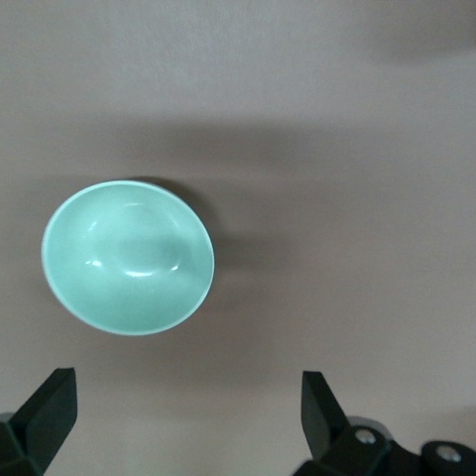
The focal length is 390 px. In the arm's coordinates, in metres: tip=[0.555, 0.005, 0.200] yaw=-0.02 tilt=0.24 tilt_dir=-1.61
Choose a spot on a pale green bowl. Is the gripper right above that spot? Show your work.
Pale green bowl: at (128, 260)
Spot straight below the gripper: (202, 243)
Error right in the picture ≈ -0.069 m
Error up in the picture ≈ -0.026 m
Picture right, in the arm's axes = (cos(yaw), sin(yaw)) = (cos(-0.02), sin(-0.02)) = (1.000, -0.020)
Picture up, in the arm's axes = (-sin(yaw), cos(yaw)) = (0.020, 1.000)
Move = error right × picture right + error up × picture up = -0.069 × (1.000, -0.020) + (-0.026) × (0.020, 1.000) = (-0.070, -0.025) m
Goal = tip + move = (0.555, 0.005) + (-0.070, -0.025) = (0.485, -0.020) m
Length of the move = √((-0.070)² + (-0.025)²) = 0.074 m
Lined up (within 0.02 m)? 0.074 ≥ 0.02, so no
